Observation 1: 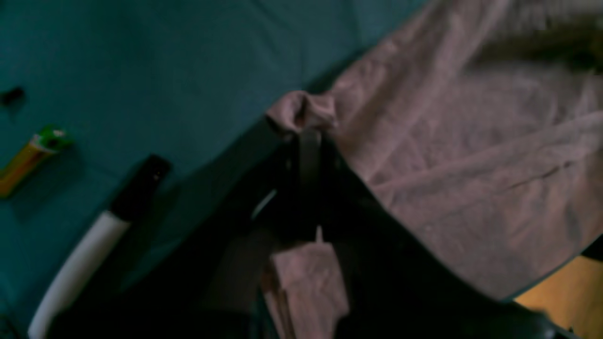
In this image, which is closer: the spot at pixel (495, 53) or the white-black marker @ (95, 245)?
The white-black marker @ (95, 245).
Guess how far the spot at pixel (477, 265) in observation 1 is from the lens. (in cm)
22.3 cm.
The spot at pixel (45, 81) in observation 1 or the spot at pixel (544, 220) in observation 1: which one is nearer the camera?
The spot at pixel (45, 81) in observation 1.
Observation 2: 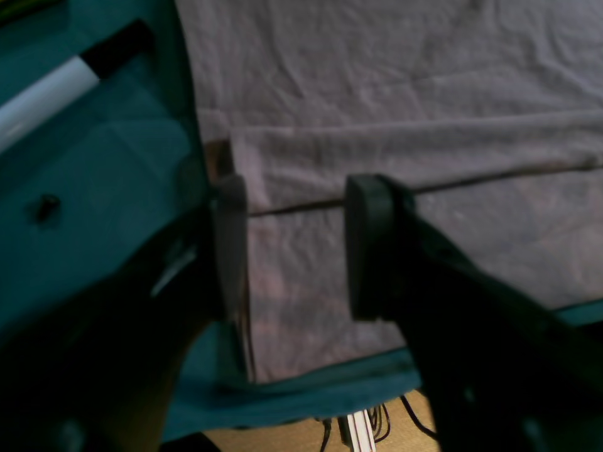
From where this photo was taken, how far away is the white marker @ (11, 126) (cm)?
18.6 cm.
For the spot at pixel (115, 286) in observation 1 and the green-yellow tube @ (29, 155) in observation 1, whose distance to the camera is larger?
The spot at pixel (115, 286) in observation 1.
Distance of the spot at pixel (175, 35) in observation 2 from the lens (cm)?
21.7 cm.
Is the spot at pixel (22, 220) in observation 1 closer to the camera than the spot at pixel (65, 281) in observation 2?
Yep.
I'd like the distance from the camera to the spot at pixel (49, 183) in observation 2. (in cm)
19.5 cm.
